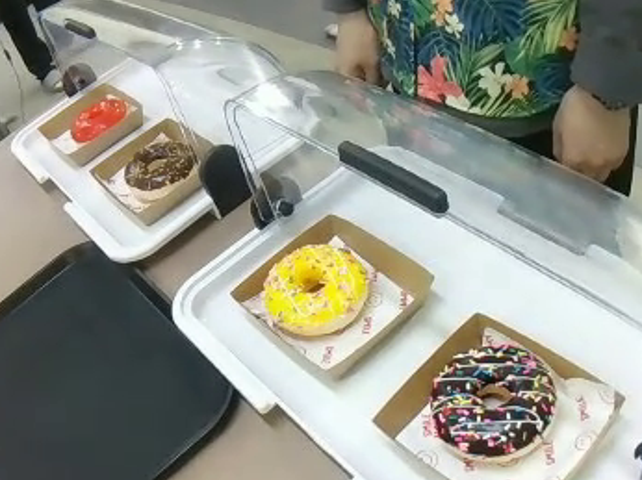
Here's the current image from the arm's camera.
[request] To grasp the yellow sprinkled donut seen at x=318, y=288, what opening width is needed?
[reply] I'd say 8.7 cm.
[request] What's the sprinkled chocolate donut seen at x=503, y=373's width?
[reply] Roughly 8.8 cm.
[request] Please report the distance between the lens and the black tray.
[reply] It's about 62.5 cm away.
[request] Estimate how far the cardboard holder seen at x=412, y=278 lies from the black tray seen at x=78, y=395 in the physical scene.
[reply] Roughly 33.7 cm.
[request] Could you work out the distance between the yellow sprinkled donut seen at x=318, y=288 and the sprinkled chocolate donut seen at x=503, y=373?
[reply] Close to 18.6 cm.
